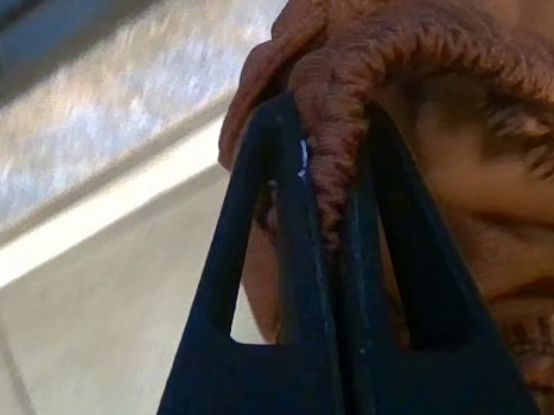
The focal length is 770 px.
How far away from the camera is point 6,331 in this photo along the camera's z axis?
972 mm

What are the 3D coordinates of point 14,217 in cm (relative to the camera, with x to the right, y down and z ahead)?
(-22.6, 0.7, 65.0)

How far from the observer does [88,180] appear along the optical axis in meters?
0.632

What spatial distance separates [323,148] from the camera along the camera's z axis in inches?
4.41

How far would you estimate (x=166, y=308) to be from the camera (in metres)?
0.908

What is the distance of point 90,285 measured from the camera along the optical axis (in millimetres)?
935

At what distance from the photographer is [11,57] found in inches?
22.88

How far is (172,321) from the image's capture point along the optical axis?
2.981 ft

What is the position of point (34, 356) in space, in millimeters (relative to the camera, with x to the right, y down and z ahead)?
(-304, 183, 961)

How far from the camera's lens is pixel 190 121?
1.981ft

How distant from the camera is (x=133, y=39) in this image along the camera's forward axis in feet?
1.985
